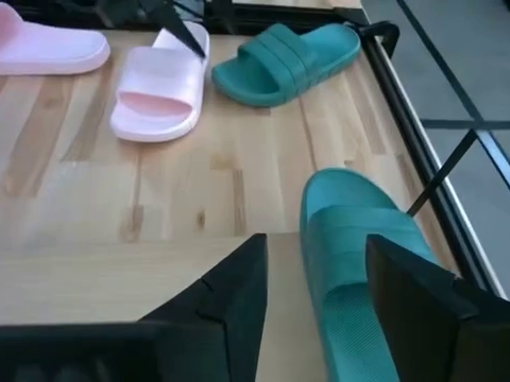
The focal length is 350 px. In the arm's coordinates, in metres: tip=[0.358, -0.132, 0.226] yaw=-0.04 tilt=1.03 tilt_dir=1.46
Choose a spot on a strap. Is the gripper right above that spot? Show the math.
Strap: pixel (163, 72)
Spot straight below the gripper: (273, 369)
Offset right in the picture ~ -0.150 m
Offset up in the picture ~ 0.321 m
Picture right, in the arm's axes = (cos(yaw), sin(yaw)) = (cos(-0.04), sin(-0.04)) = (0.999, -0.040)
Picture up, in the arm's axes = (-sin(yaw), cos(yaw)) = (0.040, 0.999)
Move = offset right * picture right + offset up * picture up = -0.150 * (0.999, -0.040) + 0.321 * (0.040, 0.999) = (-0.137, 0.327) m
Target = tip + move = (0.358, -0.132) + (-0.137, 0.327) = (0.221, 0.195) m
Distance to move = sqrt((-0.137)**2 + 0.327**2) = 0.355 m
Lined up (within 0.02 m)? 0.355 >= 0.02, so no
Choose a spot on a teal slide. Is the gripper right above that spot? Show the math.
Teal slide: pixel (286, 62)
Spot straight below the gripper: (273, 369)
Offset right in the picture ~ 0.001 m
Offset up in the picture ~ 0.378 m
Picture right, in the arm's axes = (cos(yaw), sin(yaw)) = (cos(-0.04), sin(-0.04)) = (0.999, -0.040)
Picture up, in the arm's axes = (-sin(yaw), cos(yaw)) = (0.040, 0.999)
Move = offset right * picture right + offset up * picture up = 0.001 * (0.999, -0.040) + 0.378 * (0.040, 0.999) = (0.016, 0.378) m
Target = tip + move = (0.358, -0.132) + (0.016, 0.378) = (0.374, 0.246) m
Distance to move = sqrt(0.016**2 + 0.378**2) = 0.378 m
Lined up (within 0.02 m)? 0.378 >= 0.02, so no
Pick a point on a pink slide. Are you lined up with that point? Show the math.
Pink slide: pixel (158, 107)
Spot straight below the gripper: (273, 369)
Offset right in the picture ~ -0.153 m
Offset up in the picture ~ 0.289 m
Picture right, in the arm's axes = (cos(yaw), sin(yaw)) = (cos(-0.04), sin(-0.04)) = (0.999, -0.040)
Picture up, in the arm's axes = (-sin(yaw), cos(yaw)) = (0.040, 0.999)
Move = offset right * picture right + offset up * picture up = -0.153 * (0.999, -0.040) + 0.289 * (0.040, 0.999) = (-0.141, 0.295) m
Target = tip + move = (0.358, -0.132) + (-0.141, 0.295) = (0.217, 0.163) m
Distance to move = sqrt((-0.141)**2 + 0.295**2) = 0.327 m
Lined up (within 0.02 m)? 0.327 >= 0.02, so no
